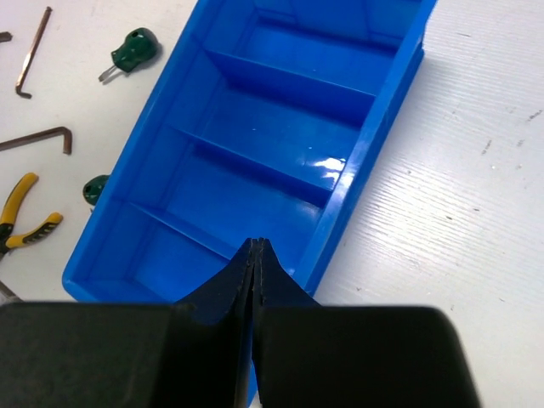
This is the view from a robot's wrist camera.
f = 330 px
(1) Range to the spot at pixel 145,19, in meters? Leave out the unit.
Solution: 0.435
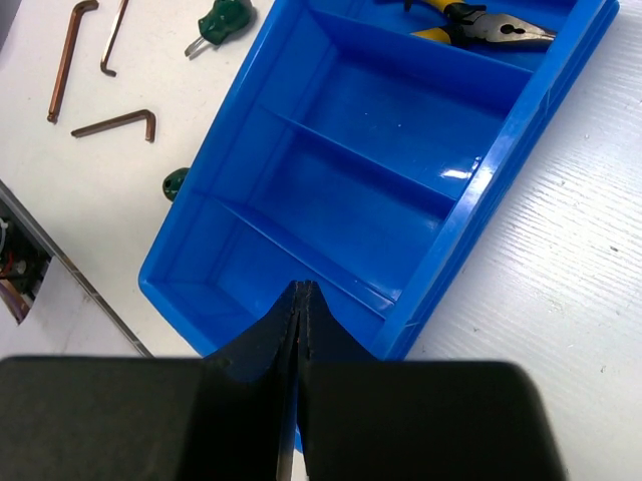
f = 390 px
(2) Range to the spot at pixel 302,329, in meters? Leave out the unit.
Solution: 0.098
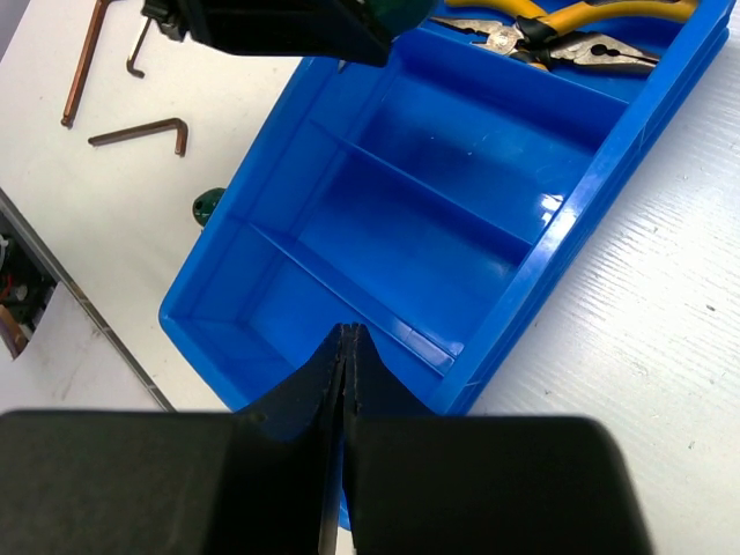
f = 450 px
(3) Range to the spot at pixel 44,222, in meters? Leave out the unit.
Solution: 0.552
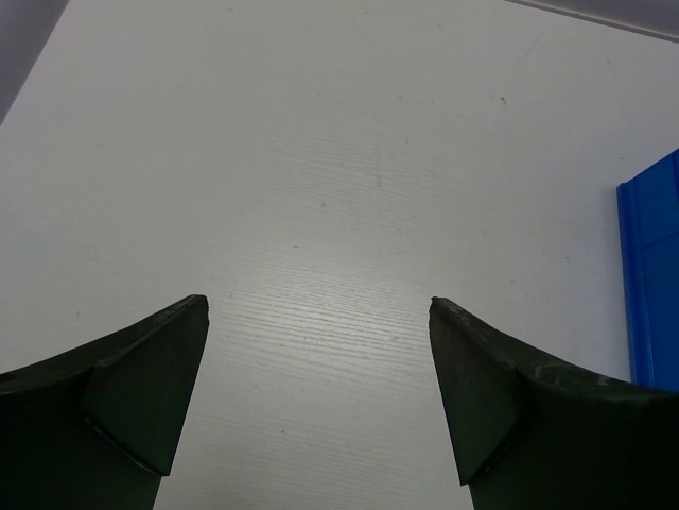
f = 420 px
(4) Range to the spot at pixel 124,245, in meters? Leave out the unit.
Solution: 0.372
